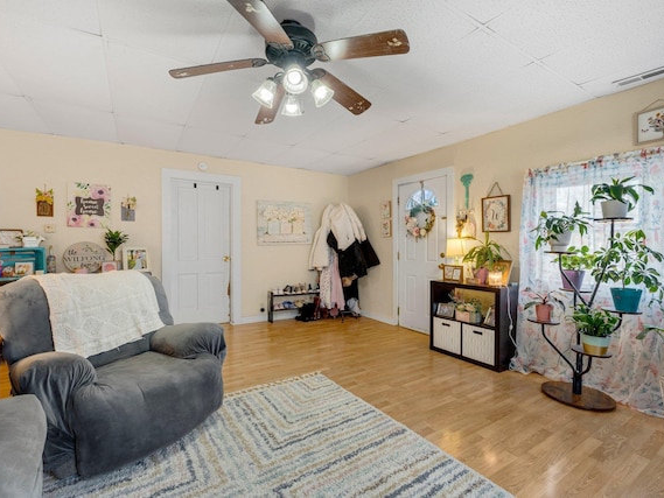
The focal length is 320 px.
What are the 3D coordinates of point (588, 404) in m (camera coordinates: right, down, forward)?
(1.80, 1.09, 2.29)

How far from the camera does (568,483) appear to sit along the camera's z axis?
5.17 ft

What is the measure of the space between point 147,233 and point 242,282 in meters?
1.36

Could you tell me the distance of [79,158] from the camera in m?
3.47

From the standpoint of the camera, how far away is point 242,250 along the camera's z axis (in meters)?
4.51

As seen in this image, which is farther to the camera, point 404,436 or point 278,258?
point 278,258

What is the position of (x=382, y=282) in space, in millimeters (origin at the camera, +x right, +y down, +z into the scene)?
(741, 504, 4789)

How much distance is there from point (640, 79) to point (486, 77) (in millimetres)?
1086

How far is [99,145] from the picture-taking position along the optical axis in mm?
3568

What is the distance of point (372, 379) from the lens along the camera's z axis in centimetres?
272

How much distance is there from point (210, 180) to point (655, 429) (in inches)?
186

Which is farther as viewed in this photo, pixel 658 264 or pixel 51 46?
pixel 658 264

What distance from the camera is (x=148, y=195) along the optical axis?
153 inches

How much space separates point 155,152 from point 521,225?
164 inches

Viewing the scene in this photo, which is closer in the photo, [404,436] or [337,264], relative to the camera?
[404,436]

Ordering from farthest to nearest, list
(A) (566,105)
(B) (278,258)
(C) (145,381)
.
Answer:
(B) (278,258), (A) (566,105), (C) (145,381)

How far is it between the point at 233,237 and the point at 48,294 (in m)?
2.72

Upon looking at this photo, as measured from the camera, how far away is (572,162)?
272 centimetres

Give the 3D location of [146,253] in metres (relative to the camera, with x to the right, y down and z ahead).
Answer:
(-2.22, 0.06, 3.76)

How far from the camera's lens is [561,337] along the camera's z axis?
9.20 ft

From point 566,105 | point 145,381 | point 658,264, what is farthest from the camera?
point 566,105

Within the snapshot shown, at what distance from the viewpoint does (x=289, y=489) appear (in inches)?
58.9

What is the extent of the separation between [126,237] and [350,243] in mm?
2929
